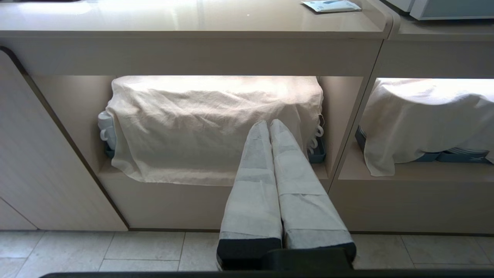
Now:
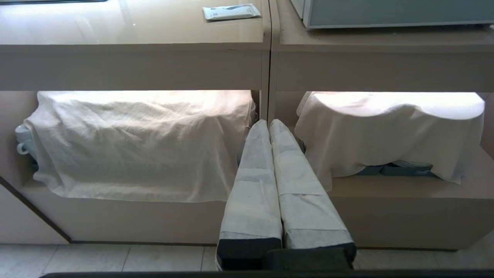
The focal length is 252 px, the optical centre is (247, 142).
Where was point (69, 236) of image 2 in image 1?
[128, 223]
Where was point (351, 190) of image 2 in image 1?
[412, 175]
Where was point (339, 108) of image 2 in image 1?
[407, 97]
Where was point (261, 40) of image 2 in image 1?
[381, 29]
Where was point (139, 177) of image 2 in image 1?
[213, 163]
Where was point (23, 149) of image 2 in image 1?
[105, 135]
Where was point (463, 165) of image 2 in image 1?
out of view
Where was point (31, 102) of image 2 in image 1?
[106, 90]
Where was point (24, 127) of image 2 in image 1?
[106, 114]
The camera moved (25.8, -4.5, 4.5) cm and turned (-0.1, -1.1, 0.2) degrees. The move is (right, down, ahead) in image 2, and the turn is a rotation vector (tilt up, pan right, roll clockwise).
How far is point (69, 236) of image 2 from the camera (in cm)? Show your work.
Match in image 1: (128, 223)
Lens distortion: small
Corrected for the turn = (128, 223) rotated by (0.1, 1.1, -0.2) degrees = (134, 222)
Disparity in x = 134 − 69 = 65 px
Pixels from centre = 134 − 247 = -113 px
Depth = (focal length × move right − pixels from centre × move ahead) ÷ disparity = (252 × 25.8 − (-113) × 4.5) ÷ 65 = (6501.6 − (-508.5)) ÷ 65 = 7010.1 ÷ 65 = 107.8 cm
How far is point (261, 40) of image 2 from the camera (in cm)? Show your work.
Match in image 1: (381, 29)
Lens distortion: small
Corrected for the turn = (381, 29) rotated by (0.1, 1.1, -0.2) degrees = (387, 27)
Disparity in x = 387 − 261 = 126 px
Pixels from centre = 387 − 247 = 140 px
Depth = (focal length × move right − pixels from centre × move ahead) ÷ disparity = (252 × 25.8 − 140 × 4.5) ÷ 126 = (6501.6 − 630) ÷ 126 = 5871.6 ÷ 126 = 46.6 cm
